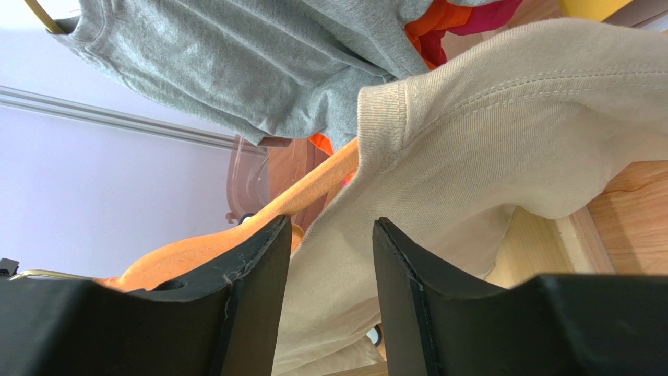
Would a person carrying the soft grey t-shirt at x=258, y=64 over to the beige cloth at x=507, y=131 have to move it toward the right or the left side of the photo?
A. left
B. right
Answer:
B.
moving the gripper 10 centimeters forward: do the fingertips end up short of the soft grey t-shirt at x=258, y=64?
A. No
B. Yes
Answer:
B.
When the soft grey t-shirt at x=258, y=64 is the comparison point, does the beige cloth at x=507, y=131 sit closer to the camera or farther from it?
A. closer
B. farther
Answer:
A.
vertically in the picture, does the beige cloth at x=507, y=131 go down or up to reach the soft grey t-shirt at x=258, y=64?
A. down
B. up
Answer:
B.
